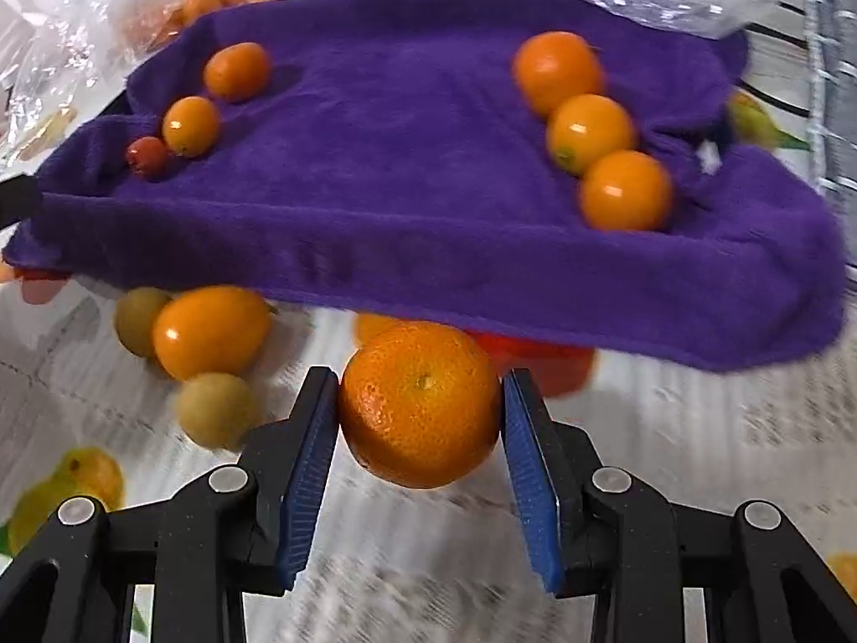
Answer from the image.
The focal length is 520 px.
The image puts the purple towel @ <389, 177> at a depth of 21.9 cm.
The orange fruit @ <420, 396> measures 3.5 cm across.
